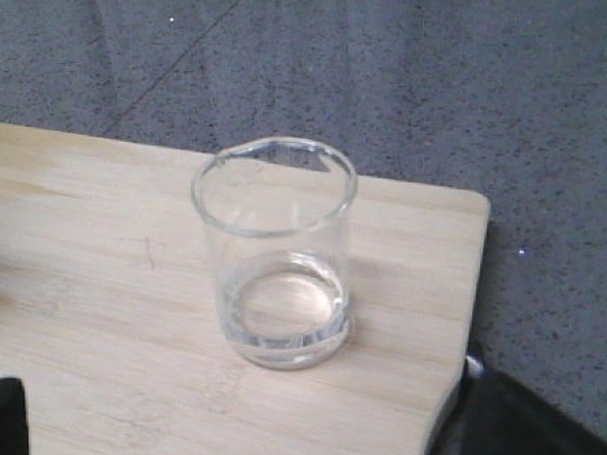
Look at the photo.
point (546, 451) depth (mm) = 90
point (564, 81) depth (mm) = 402
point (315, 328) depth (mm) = 219
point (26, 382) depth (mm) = 213
